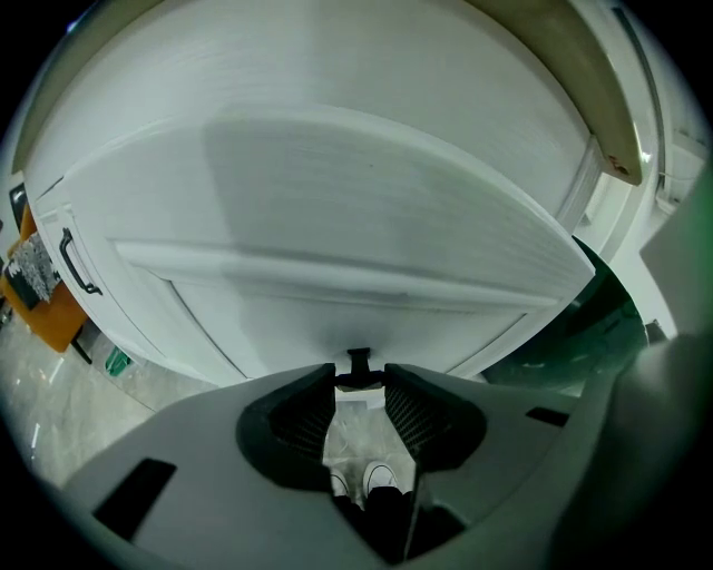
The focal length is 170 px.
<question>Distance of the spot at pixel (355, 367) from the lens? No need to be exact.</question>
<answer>0.10 m</answer>
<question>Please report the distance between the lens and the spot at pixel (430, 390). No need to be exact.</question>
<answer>0.06 m</answer>
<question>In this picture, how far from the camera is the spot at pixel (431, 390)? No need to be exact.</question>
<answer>0.06 m</answer>
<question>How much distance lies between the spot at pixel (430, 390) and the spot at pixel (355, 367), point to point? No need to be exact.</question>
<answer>0.05 m</answer>
